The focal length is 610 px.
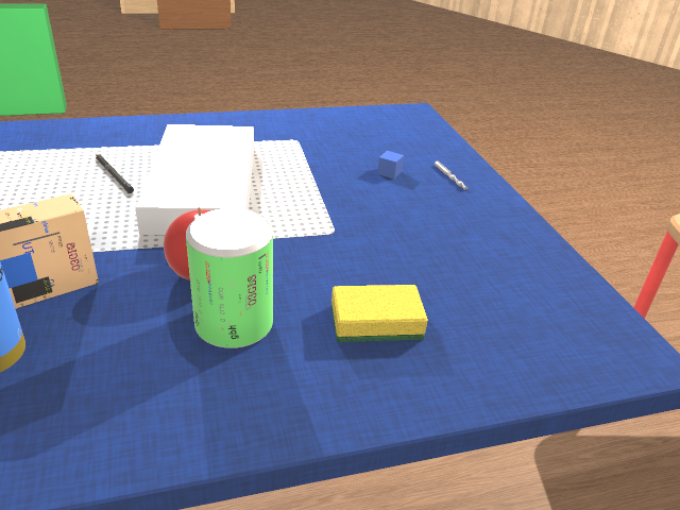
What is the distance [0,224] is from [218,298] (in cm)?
21.1

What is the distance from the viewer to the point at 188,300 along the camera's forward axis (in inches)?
24.14

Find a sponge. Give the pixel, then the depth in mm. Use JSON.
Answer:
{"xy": [377, 312], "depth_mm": 575}

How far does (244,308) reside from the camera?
533mm

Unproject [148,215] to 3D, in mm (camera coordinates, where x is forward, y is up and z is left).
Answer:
(686, 45, 215)

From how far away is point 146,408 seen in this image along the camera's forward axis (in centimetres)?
49.9

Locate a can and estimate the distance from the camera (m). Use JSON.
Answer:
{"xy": [231, 276], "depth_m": 0.510}

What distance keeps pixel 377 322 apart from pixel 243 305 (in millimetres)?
125

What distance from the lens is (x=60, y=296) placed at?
0.605 metres

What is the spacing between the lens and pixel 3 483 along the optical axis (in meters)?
0.436

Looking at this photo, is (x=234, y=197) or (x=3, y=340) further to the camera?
(x=234, y=197)

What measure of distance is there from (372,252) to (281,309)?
0.477ft

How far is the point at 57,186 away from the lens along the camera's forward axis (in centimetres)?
77.9

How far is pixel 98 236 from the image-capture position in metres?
0.694

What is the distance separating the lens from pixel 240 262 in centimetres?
50.4

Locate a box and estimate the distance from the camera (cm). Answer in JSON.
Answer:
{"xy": [196, 174], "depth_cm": 75.0}

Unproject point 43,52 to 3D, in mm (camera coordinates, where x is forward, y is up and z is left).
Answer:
(2320, 768, 1127)

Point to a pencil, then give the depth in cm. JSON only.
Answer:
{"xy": [115, 173], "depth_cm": 79.7}

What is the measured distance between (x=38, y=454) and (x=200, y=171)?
395 mm

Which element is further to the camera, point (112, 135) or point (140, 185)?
point (112, 135)

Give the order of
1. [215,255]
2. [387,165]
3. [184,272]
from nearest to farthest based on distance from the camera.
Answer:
[215,255] → [184,272] → [387,165]
